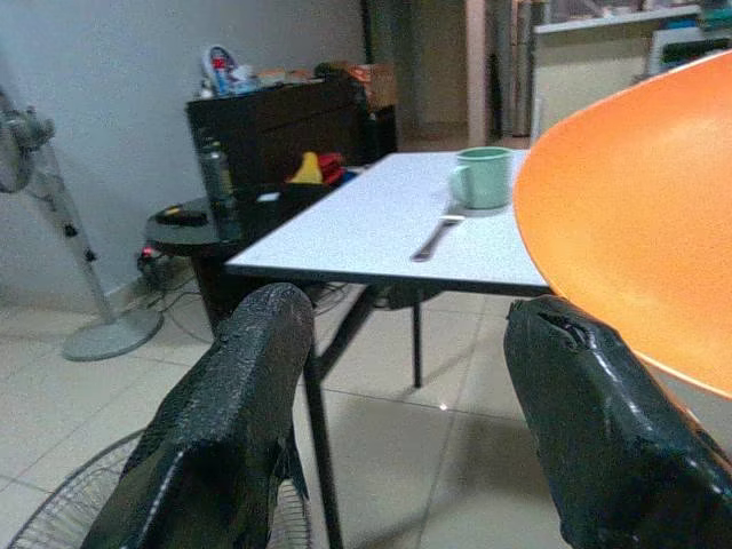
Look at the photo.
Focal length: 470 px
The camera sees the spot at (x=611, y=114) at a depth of 24.1 cm.
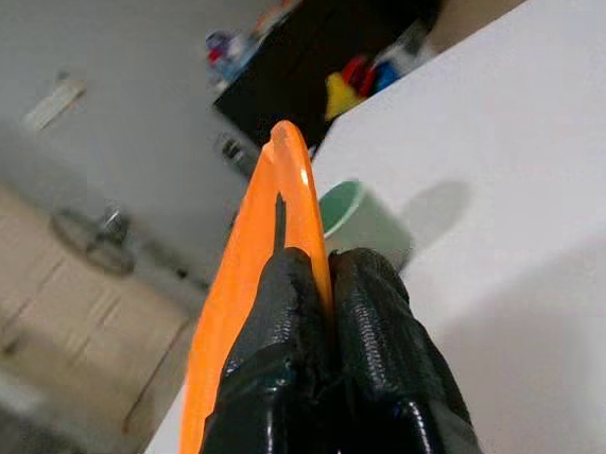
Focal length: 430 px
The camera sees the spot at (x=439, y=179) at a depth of 45.4 cm.
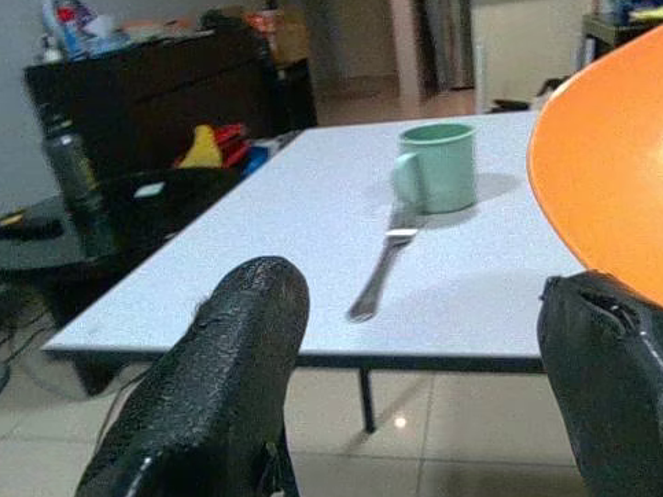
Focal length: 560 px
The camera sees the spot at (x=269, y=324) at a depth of 8.0 cm.
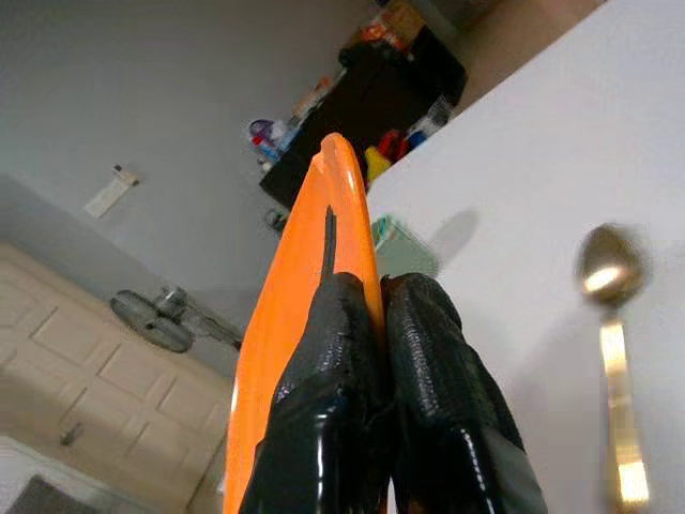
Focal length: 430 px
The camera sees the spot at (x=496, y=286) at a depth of 39.3 cm.
